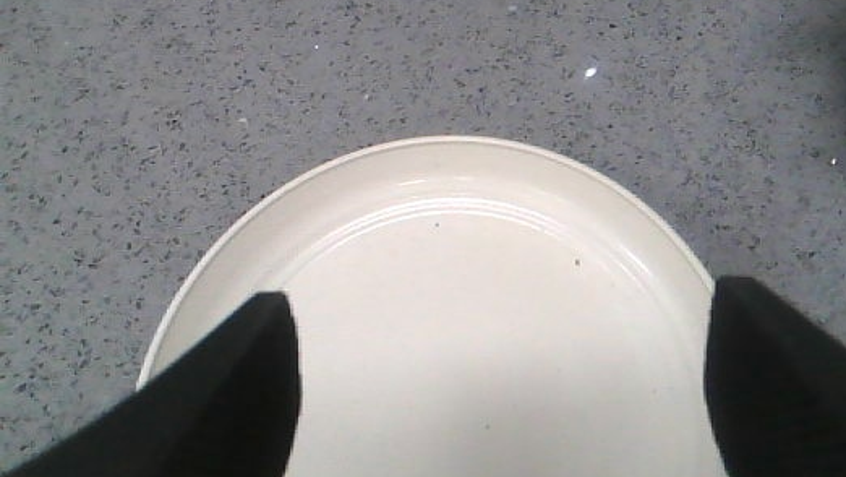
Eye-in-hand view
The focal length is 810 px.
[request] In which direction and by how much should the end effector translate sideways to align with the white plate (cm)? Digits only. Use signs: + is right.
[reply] +0.3
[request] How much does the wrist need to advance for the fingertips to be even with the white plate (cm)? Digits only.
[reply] 14.8
